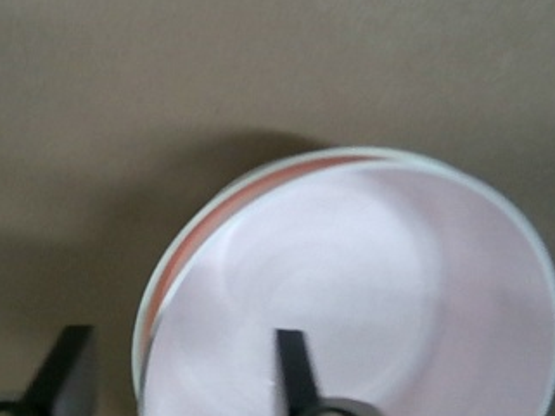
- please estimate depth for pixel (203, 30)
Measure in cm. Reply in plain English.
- It's roughly 20.3 cm from the lens.
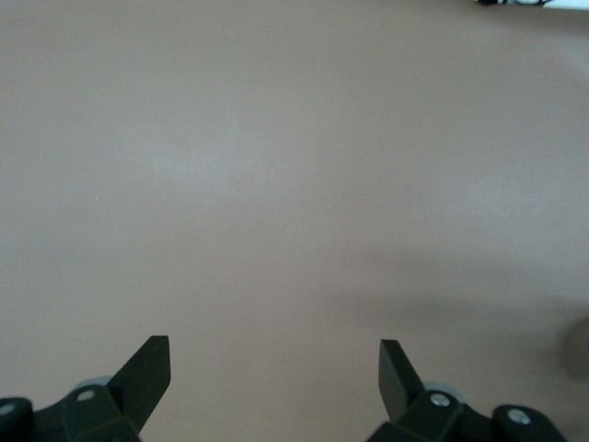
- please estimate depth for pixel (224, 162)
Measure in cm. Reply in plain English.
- It's roughly 62.0 cm from the lens.
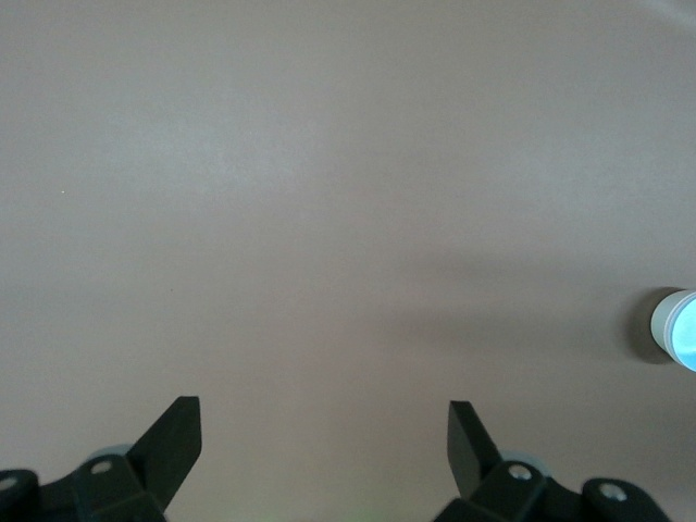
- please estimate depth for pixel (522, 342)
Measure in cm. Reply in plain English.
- It's roughly 63.7 cm from the lens.
